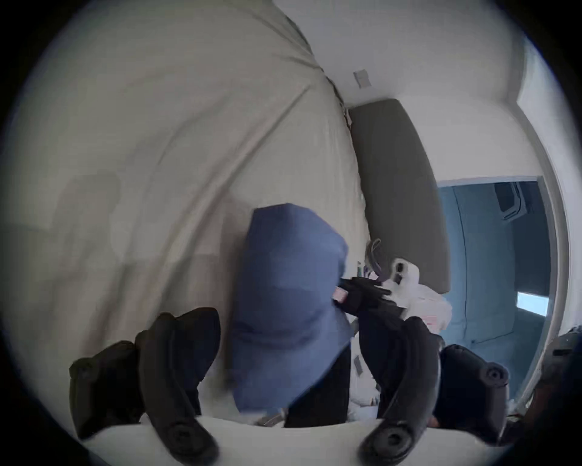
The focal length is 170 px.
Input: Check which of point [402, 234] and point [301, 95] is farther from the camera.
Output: point [402, 234]
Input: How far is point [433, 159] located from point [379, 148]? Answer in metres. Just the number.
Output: 0.414
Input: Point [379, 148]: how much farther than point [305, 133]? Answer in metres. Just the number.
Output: 0.706
